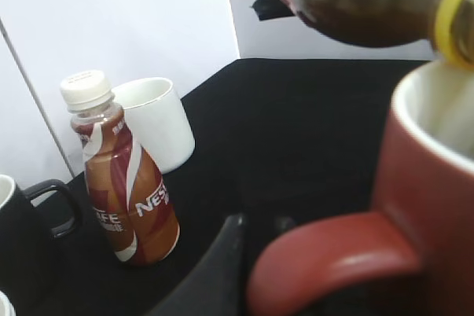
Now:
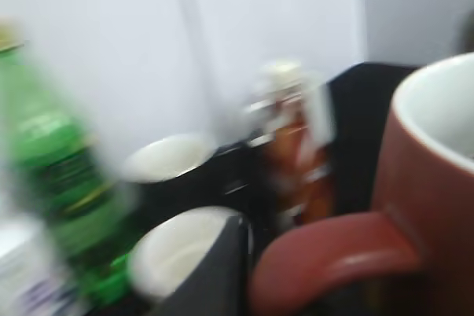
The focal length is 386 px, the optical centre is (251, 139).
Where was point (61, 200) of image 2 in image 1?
out of view
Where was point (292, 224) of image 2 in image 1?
[136, 263]
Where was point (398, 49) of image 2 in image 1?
[271, 43]
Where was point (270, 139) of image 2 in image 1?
[87, 170]
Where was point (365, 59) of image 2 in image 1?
[242, 56]
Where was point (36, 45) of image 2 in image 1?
out of view
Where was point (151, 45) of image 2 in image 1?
out of view
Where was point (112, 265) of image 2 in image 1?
out of view
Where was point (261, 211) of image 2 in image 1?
[103, 250]
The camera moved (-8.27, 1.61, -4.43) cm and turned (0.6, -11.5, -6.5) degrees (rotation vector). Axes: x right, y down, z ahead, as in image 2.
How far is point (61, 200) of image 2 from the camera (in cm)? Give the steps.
In image 1: out of view, so can't triangulate
Depth by eye: about 28.4 cm
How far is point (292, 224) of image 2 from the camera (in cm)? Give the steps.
In image 1: (136, 263)
Lens distortion: small
Corrected for the turn = (136, 263) rotated by (-0.6, 11.5, 6.5) degrees = (203, 253)
Disparity in x = 203 - 292 = -89 px
Pixels from centre = 203 - 251 = -48 px
Depth = (focal length * move right - pixels from centre * move ahead) / disparity = (386 * (-8.27) - (-48) * (-4.43)) / (-89) = (-3192.22 - 212.64) / (-89) = -3404.86 / (-89) = 38.3 cm
